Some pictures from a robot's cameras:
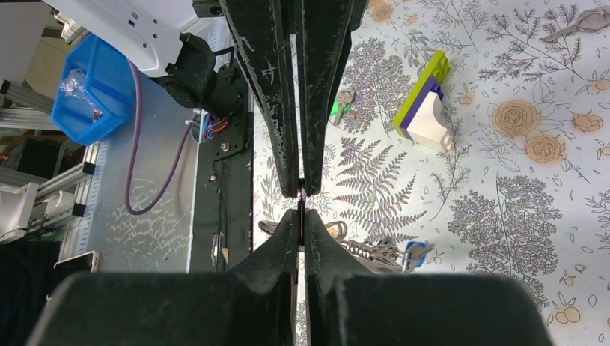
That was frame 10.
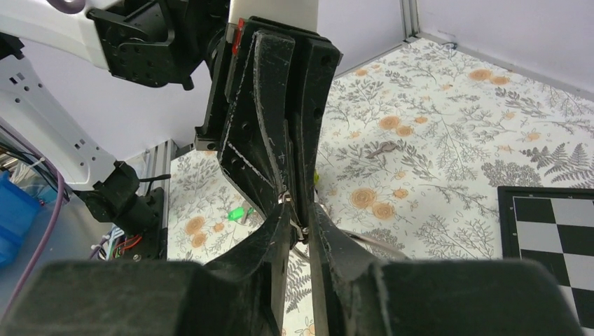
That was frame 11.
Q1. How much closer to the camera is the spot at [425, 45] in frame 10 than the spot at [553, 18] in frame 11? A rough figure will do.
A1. 8 cm.

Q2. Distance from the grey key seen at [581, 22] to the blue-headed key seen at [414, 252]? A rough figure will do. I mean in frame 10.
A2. Approximately 28 cm.

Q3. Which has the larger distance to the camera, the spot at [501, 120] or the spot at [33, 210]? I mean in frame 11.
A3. The spot at [33, 210].

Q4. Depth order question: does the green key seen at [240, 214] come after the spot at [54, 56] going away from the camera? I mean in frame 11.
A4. No.

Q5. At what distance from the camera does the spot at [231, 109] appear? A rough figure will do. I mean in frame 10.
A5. Approximately 54 cm.

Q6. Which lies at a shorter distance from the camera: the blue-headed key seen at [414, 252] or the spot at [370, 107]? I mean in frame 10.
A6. The blue-headed key seen at [414, 252].

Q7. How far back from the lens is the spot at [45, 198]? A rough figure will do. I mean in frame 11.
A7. Approximately 80 cm.

